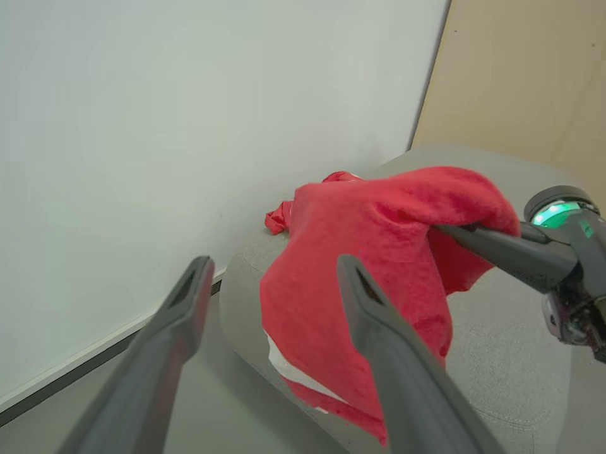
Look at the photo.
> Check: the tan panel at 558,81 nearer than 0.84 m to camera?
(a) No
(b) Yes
a
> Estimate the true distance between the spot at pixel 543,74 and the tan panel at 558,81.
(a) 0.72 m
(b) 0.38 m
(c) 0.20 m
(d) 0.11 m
d
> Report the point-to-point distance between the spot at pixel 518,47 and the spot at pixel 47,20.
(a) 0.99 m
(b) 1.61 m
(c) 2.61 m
b
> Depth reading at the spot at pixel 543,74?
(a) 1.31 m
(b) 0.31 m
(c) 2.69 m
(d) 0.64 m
a
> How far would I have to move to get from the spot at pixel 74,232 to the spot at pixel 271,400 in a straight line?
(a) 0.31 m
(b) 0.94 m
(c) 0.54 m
c
